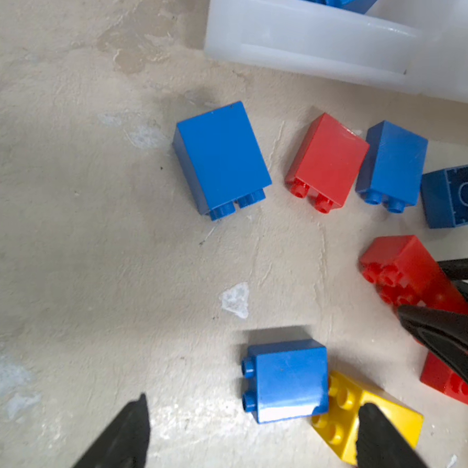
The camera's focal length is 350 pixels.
Would you mind estimating how wide the glossy blue brick located at <283, 368> is? Reply in plain English.
I'd estimate 0.042 m.
